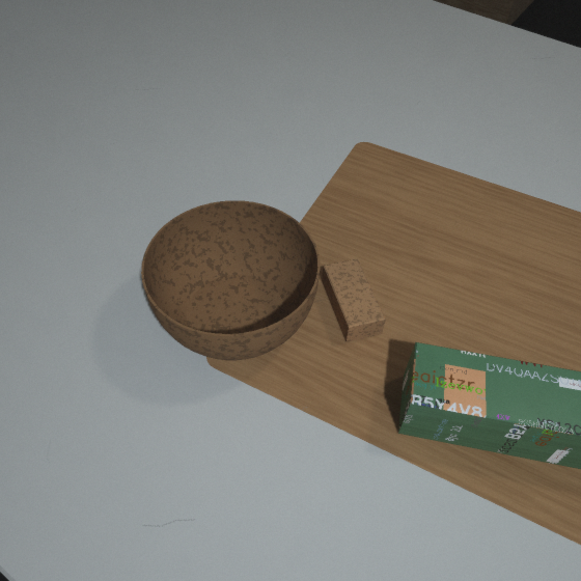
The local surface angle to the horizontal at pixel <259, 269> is 48 deg.
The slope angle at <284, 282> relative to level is 50 deg.
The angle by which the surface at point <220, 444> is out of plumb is 90 deg.
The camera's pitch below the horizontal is 52 deg.
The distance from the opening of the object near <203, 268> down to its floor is 2 inches.
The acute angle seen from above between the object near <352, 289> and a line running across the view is 74 deg.
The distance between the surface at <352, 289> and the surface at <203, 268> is 4 inches.
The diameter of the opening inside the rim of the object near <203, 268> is 4 inches.
